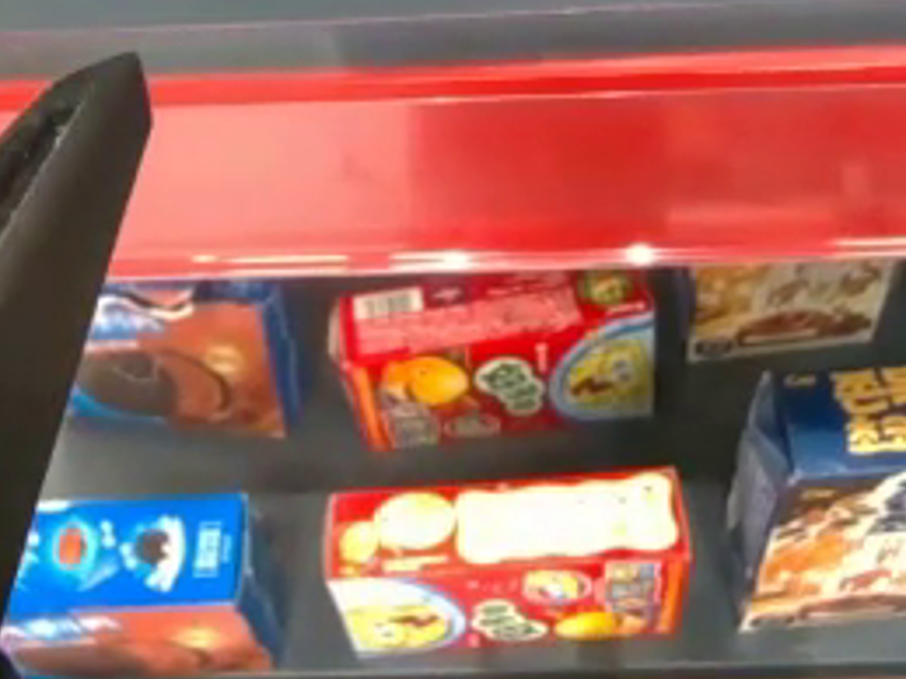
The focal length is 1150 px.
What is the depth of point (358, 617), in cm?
47.0
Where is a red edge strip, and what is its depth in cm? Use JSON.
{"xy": [830, 152], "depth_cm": 20.6}
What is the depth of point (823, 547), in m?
0.44
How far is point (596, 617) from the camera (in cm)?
47.9
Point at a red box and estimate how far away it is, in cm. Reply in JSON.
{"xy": [512, 561], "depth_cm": 44.9}
